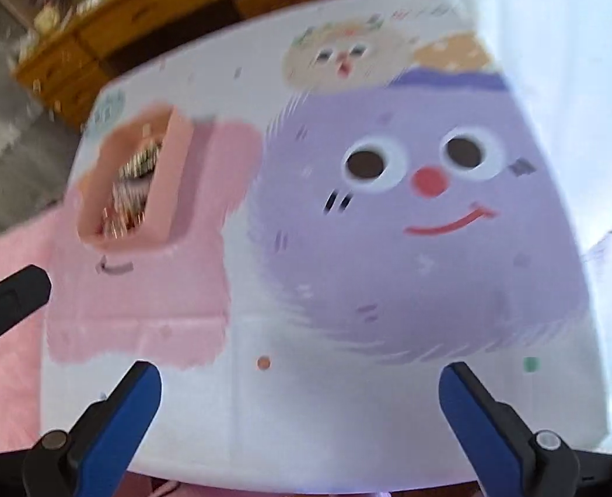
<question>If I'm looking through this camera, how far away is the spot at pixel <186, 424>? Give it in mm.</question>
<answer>304 mm.</answer>
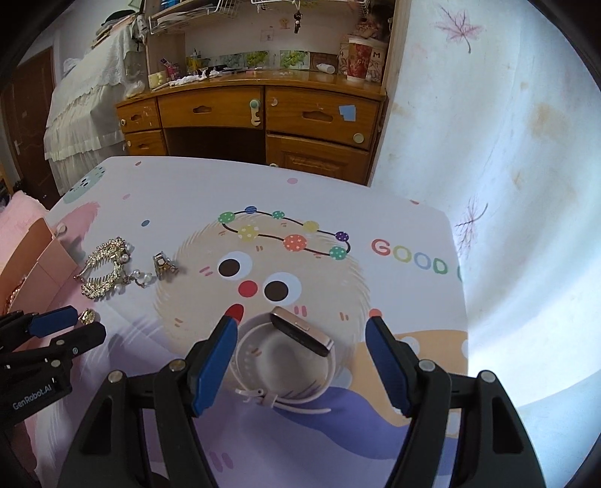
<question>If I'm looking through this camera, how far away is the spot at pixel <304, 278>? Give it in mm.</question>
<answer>180 mm.</answer>
